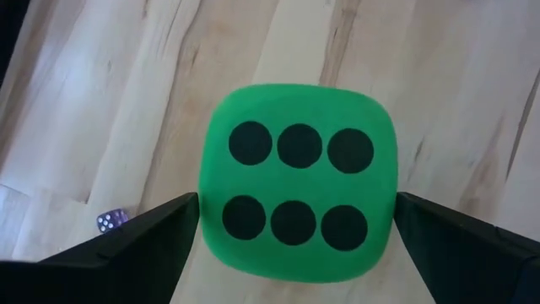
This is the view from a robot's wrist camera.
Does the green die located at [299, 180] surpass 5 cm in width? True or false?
True
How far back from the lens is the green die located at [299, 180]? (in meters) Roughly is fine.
0.10 m
